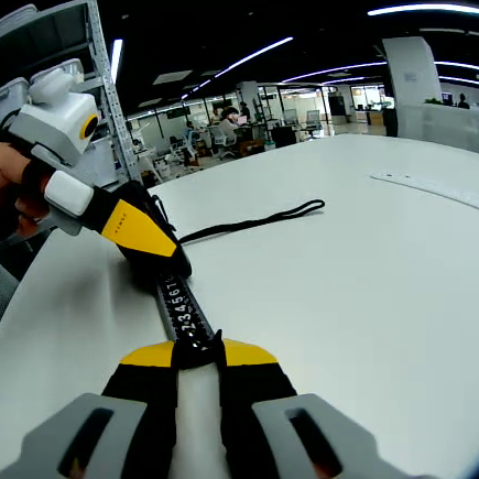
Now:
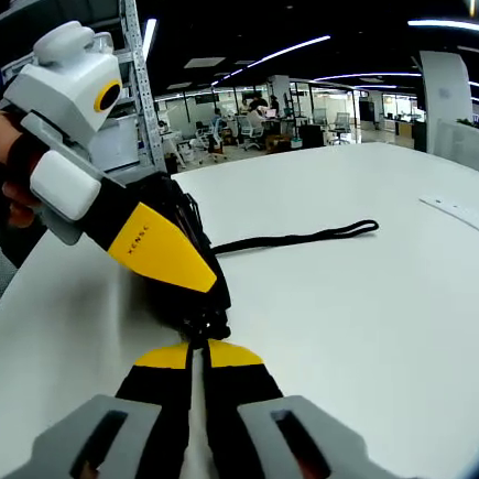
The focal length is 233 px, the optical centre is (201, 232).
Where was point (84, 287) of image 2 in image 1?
[81, 284]
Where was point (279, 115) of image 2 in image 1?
[250, 120]
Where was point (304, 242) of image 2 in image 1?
[259, 225]
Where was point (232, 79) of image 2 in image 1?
[201, 91]
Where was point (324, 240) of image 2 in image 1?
[276, 222]
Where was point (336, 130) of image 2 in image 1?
[308, 128]
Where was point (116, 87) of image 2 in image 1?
[95, 119]
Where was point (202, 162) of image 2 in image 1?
[178, 176]
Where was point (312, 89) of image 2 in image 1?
[280, 91]
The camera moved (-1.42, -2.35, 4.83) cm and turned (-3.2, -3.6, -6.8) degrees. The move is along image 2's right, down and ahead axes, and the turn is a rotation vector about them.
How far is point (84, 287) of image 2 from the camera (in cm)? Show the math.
In image 1: (81, 284)
Lens distortion: too large to triangulate
Depth by eye ≈ 19.8 cm
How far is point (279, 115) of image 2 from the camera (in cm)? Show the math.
In image 1: (250, 120)
Lens distortion: too large to triangulate
Depth by eye ≈ 466.6 cm
